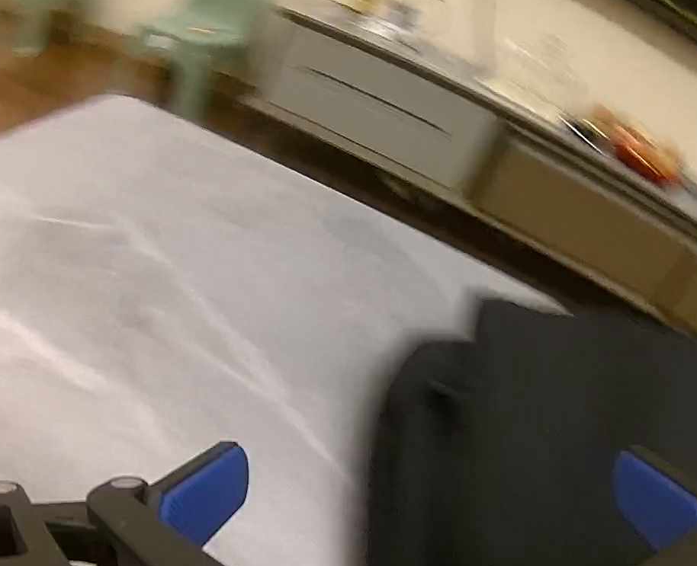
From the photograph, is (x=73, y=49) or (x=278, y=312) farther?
(x=73, y=49)

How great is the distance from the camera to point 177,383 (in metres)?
0.331

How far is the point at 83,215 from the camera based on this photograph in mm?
428

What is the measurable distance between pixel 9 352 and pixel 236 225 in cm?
23.8

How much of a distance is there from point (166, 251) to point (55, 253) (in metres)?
0.090

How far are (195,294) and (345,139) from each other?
1.149m

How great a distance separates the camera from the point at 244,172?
0.572 metres

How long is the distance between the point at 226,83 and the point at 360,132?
0.596m

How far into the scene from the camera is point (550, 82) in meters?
1.359

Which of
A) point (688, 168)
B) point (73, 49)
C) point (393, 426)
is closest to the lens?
point (393, 426)

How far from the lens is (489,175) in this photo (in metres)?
1.356

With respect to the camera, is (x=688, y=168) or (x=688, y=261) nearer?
(x=688, y=261)

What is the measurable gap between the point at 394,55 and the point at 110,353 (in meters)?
1.218

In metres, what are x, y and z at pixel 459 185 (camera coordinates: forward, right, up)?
(1.424, 0.280, 0.252)

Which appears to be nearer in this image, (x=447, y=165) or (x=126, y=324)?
(x=126, y=324)

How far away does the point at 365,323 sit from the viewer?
441 millimetres

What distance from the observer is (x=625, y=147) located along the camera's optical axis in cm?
136.2

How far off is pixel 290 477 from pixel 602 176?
1261 millimetres

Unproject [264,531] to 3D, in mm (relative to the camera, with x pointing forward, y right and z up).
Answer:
(271, -46, -126)

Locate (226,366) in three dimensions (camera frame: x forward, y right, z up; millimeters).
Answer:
(356, -79, -52)

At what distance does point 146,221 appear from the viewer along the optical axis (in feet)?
1.481

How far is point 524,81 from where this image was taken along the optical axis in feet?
4.526

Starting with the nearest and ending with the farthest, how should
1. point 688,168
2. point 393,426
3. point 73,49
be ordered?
point 393,426
point 688,168
point 73,49
